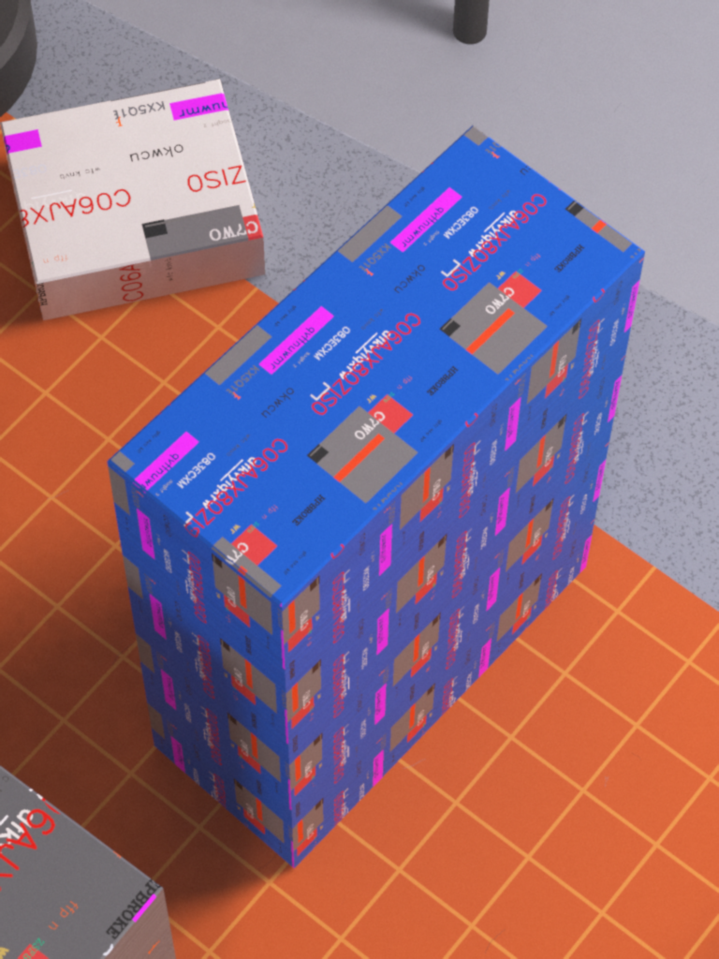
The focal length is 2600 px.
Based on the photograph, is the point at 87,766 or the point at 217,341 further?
the point at 217,341

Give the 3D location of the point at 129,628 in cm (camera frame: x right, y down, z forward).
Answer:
(-8.2, 5.3, 93.0)

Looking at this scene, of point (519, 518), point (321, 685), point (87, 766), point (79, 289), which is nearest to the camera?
point (321, 685)

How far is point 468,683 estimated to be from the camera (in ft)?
3.00

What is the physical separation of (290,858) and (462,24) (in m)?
1.32

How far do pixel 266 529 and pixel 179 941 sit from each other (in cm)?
21.8

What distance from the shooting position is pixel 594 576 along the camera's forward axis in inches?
37.03

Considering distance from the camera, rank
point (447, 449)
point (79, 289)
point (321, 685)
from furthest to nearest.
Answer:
point (79, 289) > point (321, 685) > point (447, 449)

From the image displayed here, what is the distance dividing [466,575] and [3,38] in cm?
32.2

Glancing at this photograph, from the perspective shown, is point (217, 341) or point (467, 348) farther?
point (217, 341)

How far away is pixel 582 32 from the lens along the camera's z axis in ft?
6.99

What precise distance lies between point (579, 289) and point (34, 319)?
0.999 feet

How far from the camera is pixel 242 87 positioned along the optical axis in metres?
1.04

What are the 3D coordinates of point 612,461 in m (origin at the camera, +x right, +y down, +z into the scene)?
(0.094, -0.007, 0.963)

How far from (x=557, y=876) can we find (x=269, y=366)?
0.24m

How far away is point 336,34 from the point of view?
212.8 centimetres

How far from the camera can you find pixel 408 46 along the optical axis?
2.12 metres

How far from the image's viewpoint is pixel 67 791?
35.44 inches

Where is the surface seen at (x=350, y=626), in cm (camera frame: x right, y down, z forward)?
(-0.3, 4.3, 76.2)

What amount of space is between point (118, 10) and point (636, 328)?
123.1 centimetres

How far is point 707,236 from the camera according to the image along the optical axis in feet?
6.68

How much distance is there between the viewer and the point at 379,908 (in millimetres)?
881

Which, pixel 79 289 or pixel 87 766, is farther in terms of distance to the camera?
pixel 79 289
